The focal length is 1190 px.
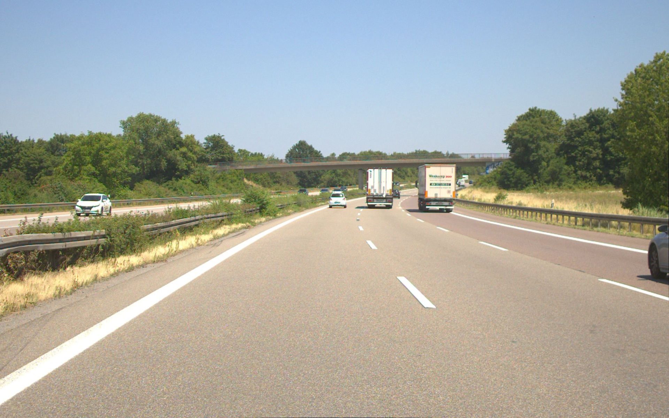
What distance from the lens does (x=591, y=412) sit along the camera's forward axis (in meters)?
8.54

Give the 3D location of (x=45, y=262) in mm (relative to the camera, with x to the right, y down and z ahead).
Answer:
(-5203, 1045, 21664)

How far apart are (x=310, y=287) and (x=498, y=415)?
11507 millimetres

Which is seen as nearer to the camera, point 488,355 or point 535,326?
point 488,355

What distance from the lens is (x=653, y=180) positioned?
60.7m

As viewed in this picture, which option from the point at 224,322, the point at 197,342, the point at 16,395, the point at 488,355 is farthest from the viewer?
the point at 224,322

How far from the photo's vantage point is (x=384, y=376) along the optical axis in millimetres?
10161

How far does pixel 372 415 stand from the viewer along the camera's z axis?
27.5 feet

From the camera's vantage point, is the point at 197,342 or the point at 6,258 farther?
the point at 6,258

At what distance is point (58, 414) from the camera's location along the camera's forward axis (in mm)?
8288

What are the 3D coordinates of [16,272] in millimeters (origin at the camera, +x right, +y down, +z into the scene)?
(-5244, 1114, 19806)

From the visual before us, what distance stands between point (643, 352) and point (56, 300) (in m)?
8.83

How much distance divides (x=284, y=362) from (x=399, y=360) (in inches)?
42.2

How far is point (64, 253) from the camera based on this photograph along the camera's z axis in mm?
23140

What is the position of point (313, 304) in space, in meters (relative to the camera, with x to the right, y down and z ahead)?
(-0.27, 1.39, 16.74)

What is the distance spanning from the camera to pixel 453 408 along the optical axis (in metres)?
8.70

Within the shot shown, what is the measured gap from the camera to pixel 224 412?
8.44 m

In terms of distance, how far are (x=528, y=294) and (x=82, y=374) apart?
10211mm

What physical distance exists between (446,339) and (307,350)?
1.80 meters

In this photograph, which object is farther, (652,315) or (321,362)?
(652,315)

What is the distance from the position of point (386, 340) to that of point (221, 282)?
841 cm

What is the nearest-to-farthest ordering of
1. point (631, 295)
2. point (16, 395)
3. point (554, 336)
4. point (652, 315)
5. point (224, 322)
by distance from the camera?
point (16, 395) → point (554, 336) → point (224, 322) → point (652, 315) → point (631, 295)

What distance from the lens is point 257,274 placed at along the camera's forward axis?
22970 mm
